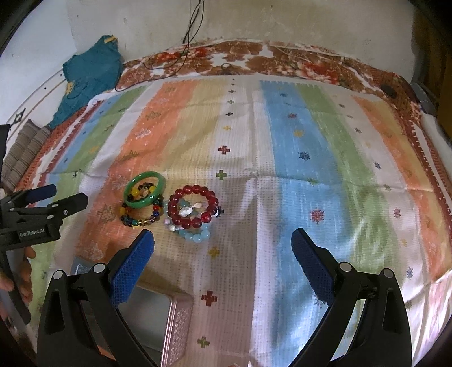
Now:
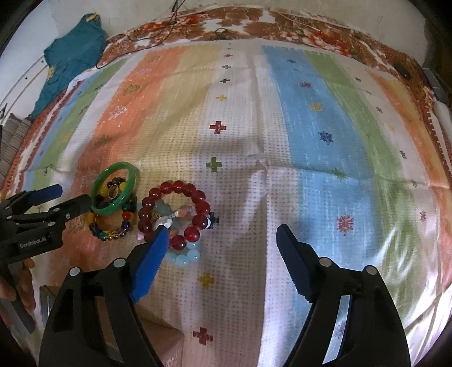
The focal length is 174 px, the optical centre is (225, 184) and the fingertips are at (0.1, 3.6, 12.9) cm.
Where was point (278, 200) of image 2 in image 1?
[265, 198]
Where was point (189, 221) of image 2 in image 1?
[204, 210]
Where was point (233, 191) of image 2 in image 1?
[234, 192]
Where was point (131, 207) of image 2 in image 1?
[159, 202]
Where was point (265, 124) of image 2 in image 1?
[257, 147]
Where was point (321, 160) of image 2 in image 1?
[299, 172]
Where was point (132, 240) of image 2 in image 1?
[158, 227]
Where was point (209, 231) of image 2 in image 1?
[217, 218]
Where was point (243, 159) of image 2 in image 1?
[241, 171]
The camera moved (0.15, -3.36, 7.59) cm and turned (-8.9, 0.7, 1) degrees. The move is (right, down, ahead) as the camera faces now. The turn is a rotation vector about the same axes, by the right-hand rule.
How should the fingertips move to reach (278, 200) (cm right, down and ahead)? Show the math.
Match in image 1: (265, 198)
Lens distortion: small
Without the rotation = (265, 198) rotated by (8.9, -0.7, -1) degrees = (263, 170)
Parallax in y = 170 - 200 = -30 px
Pixels from centre = 170 - 184 = -14 px
Depth = (focal length × move down - pixels from centre × move ahead) / parallax = (174 × (-3.36) - (-14) × 7.59) / (-30) = (-584.64 - (-106.26)) / (-30) = -478.38 / (-30) = 15.9 cm
Right of the camera ≈ 5.1 cm
Down from the camera ≈ 1.5 cm
From the fingertips = (right, down, depth) - fingertips = (5.1, 1.5, 15.9) - (0.1, 3.6, 12.9) = (5.0, -2.1, 3.0) cm
Between the fingers? no
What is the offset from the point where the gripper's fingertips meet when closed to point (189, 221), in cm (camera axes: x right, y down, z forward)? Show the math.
Match in image 1: (204, 210)
Lens distortion: small
Without the rotation = (204, 210) rotated by (8.9, -0.7, -1) degrees = (202, 183)
Parallax in y = 183 - 221 = -38 px
Pixels from centre = 183 - 184 = -1 px
Depth = (focal length × move down - pixels from centre × move ahead) / parallax = (174 × (-3.36) - (-1) × 7.59) / (-38) = (-584.64 - (-7.59)) / (-38) = -577.05 / (-38) = 15.2 cm
Right of the camera = (x - centre x) × depth / focal length = (189 - 225) × 15.2 / 174 = -3.1 cm
Down from the camera = (y - centre y) × depth / focal length = (221 - 184) × 15.2 / 174 = 3.2 cm
From the fingertips = (right, down, depth) - fingertips = (-3.1, 3.2, 15.2) - (0.1, 3.6, 12.9) = (-3.2, -0.4, 2.3) cm
Between the fingers? no
